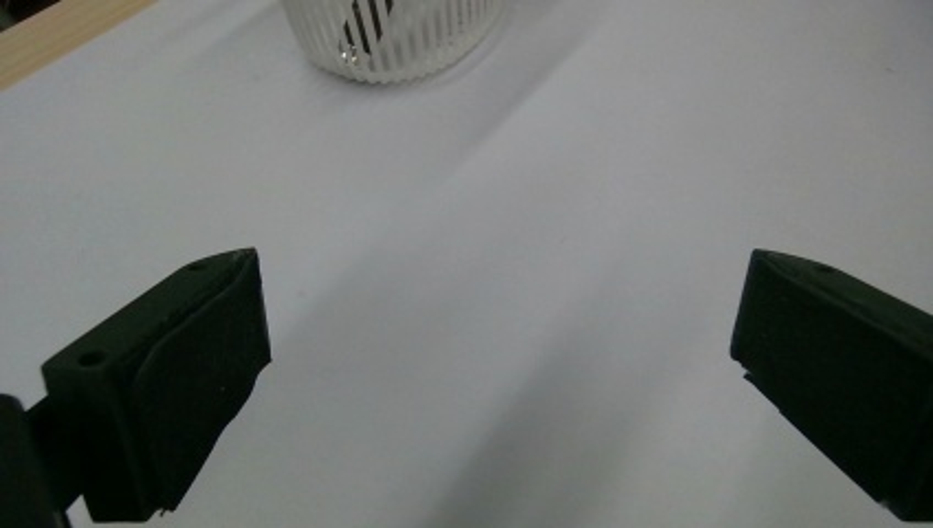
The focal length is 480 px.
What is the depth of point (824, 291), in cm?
7.3
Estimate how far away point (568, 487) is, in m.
0.153
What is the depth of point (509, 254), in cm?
19.7
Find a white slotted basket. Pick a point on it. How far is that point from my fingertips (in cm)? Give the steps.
Where the fingertips would meet: pixel (510, 291), depth ~ 11.2 cm
White slotted basket: pixel (379, 40), depth ~ 22.2 cm
Ahead = object depth - fingertip depth = 22.2 - 11.2 = 11.0 cm
Right of the fingertips ~ -5.0 cm
Down from the fingertips ~ -11.1 cm
Total distance = sqrt(ahead**2 + right**2 + down**2) = sqrt(11.0**2 + (-5.0)**2 + (-11.1)**2) = 16.4 cm
